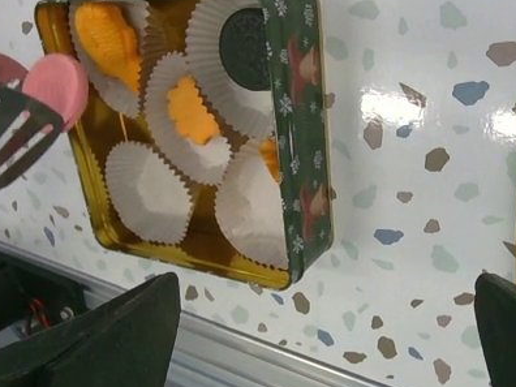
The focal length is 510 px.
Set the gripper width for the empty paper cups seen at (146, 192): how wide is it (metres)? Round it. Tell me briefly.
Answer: Close to 0.08 m.
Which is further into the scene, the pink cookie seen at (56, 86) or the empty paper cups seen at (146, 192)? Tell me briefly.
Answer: Farther: the empty paper cups
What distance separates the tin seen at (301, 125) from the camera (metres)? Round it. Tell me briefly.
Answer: Roughly 0.28 m.
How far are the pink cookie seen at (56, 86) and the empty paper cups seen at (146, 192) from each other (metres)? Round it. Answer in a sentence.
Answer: My estimate is 0.10 m.
